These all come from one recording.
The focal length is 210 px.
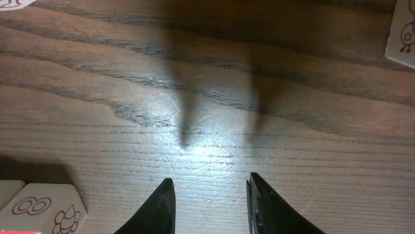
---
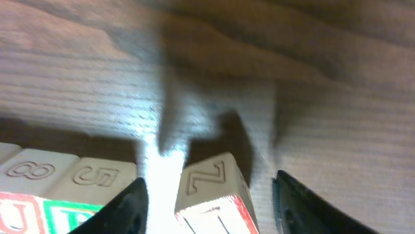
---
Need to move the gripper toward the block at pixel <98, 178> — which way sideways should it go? left
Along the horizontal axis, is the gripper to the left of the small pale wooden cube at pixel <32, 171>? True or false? false
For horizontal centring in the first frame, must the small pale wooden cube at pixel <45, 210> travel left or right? right
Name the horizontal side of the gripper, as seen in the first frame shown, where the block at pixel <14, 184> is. left
